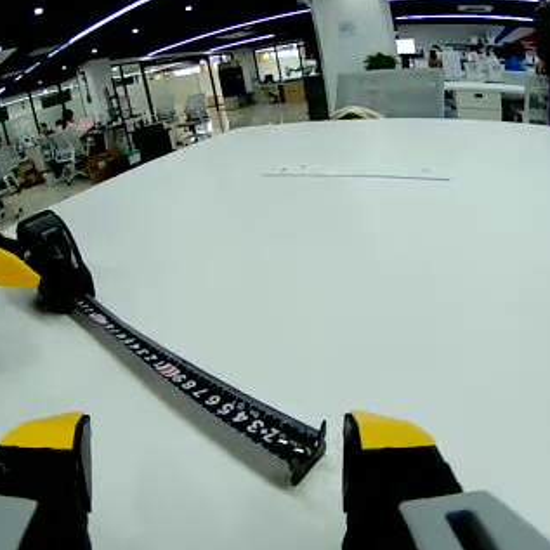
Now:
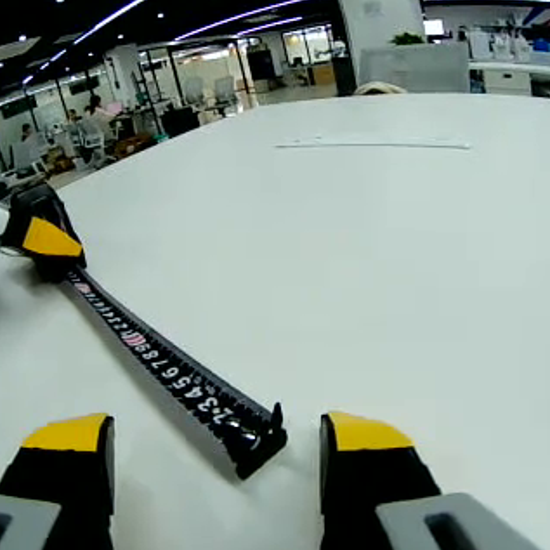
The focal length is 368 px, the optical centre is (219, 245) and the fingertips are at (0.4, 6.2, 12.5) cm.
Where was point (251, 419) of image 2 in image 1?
[297, 436]
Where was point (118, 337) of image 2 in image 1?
[152, 368]
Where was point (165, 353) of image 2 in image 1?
[203, 382]
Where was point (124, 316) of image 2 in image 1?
[151, 348]
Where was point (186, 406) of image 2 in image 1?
[237, 430]
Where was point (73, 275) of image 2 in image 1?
[85, 305]
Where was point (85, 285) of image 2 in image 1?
[101, 316]
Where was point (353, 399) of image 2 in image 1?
[371, 404]
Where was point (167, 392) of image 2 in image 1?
[215, 419]
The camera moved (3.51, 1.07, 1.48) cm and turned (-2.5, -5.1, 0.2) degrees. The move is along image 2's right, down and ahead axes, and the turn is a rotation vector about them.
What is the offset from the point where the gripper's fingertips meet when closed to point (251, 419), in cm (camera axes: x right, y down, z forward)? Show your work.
Match in image 1: (297, 436)
Lens distortion: too large to triangulate
Estimated depth ≈ 12.5 cm
Right of the camera ≈ 1.2 cm
Down from the camera ≈ 6.4 cm
From the fingertips = (right, down, depth) - fingertips = (1.2, 6.4, 12.5) - (0.4, 6.2, 12.5) = (0.8, 0.2, 0.0) cm
Between the fingers? yes
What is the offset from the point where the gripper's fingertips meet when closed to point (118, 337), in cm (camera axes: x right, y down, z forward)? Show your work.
Match in image 1: (152, 368)
Lens distortion: small
Without the rotation = (152, 368) rotated by (2.5, 5.1, -0.2) degrees = (186, 349)
Disparity in x = 186 - 118 = 68 px
Pixels from centre = 186 - 219 = -33 px
Depth = (focal length × move right - pixels from centre × move ahead) / disparity = (368 × 3.51 - (-33) × 1.48) / 68 = (1291.68 - (-48.84)) / 68 = 1340.52 / 68 = 19.7 cm
Right of the camera ≈ -5.7 cm
Down from the camera ≈ 5.2 cm
From the fingertips = (right, down, depth) - fingertips = (-5.7, 5.2, 19.7) - (0.4, 6.2, 12.5) = (-6.1, -1.0, 7.2) cm
Between the fingers? no
